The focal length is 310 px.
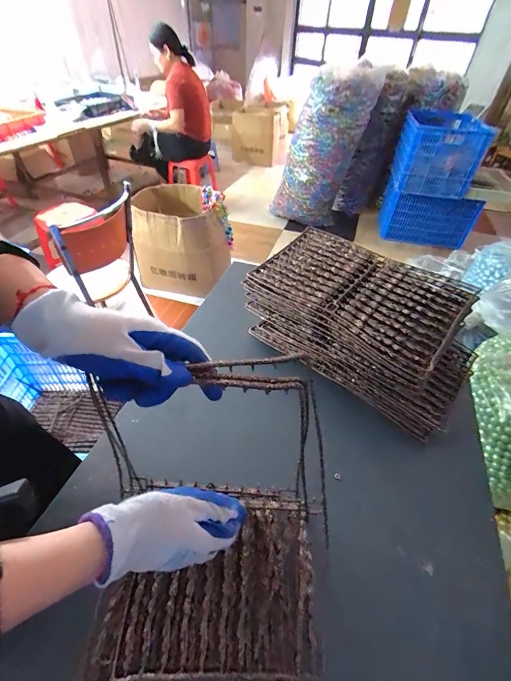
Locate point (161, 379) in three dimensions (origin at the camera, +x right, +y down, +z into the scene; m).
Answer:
(-0.081, 0.033, 0.271)

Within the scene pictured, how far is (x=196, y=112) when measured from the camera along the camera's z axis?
2155mm

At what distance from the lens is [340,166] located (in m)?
2.175

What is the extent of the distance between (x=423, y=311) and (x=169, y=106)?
2357 millimetres

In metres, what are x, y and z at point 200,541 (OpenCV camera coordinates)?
(-0.054, 0.199, 0.311)

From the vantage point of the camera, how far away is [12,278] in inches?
11.09

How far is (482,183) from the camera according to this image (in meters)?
2.143

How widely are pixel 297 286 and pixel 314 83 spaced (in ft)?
7.090

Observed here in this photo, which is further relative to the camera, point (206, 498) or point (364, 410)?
point (364, 410)

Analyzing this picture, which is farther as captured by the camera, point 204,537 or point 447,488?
point 447,488

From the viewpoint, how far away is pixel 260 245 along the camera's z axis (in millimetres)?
2335

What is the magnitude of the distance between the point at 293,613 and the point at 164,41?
2716 mm

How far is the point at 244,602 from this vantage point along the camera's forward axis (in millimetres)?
360

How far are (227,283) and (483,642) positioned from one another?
0.848 meters

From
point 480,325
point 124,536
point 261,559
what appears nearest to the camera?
point 124,536

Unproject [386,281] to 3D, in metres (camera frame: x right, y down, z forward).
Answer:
(0.243, -0.110, 0.585)

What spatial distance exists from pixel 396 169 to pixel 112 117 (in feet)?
6.949

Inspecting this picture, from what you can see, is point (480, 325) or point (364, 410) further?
point (480, 325)

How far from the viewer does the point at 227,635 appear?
0.340 meters

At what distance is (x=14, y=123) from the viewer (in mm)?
1776

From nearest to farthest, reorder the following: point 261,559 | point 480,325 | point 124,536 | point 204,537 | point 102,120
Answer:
point 124,536 → point 204,537 → point 261,559 → point 480,325 → point 102,120

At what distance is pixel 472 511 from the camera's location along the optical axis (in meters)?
0.450

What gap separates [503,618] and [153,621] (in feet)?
1.370
